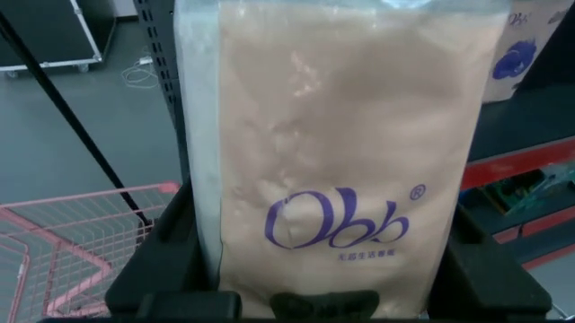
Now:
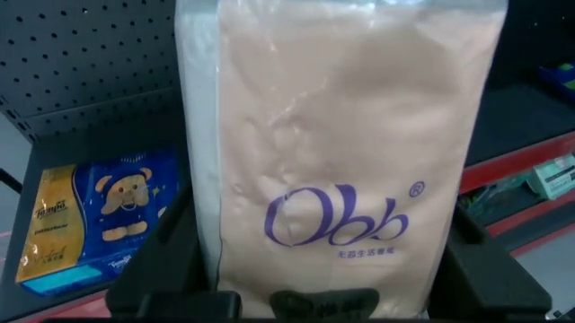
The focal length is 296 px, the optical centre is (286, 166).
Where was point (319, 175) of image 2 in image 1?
moved
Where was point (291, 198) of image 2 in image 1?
moved
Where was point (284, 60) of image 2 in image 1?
moved
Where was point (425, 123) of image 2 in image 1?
moved
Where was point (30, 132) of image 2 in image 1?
[168, 92]
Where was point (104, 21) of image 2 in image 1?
out of view
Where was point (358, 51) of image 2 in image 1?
moved
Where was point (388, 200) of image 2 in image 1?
moved
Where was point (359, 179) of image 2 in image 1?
moved
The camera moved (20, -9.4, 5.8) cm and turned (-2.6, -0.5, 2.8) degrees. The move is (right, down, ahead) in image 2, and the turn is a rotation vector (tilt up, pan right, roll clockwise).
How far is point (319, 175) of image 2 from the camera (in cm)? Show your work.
Same point in image 1: it moved, so can't triangulate
Depth ~ 7.3 cm
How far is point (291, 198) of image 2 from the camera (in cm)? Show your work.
Same point in image 1: it moved, so can't triangulate
Depth ~ 7.5 cm
